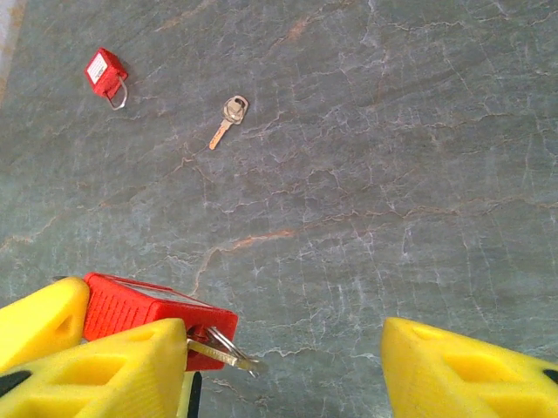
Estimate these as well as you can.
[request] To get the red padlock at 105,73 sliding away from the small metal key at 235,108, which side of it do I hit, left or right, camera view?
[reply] Right.
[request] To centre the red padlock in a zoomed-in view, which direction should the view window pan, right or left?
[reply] Left.
